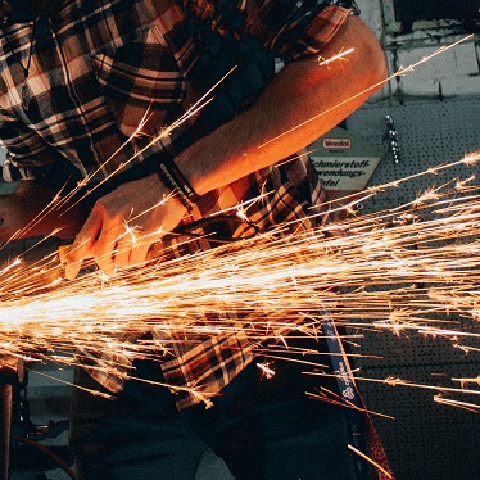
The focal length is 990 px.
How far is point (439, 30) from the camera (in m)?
2.521
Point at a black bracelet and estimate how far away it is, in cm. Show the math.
Position in the image: (173, 186)
Opposite edges: (157, 166), (191, 212)
Span in the image = √((191 - 157)² + (212 - 166)²) = 57 px
True span ≈ 7.6 cm
Depth = focal length · true span / span in the image = 990 · 7.6 / 57 = 132.0 cm
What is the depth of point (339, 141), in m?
2.459
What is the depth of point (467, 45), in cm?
250.9
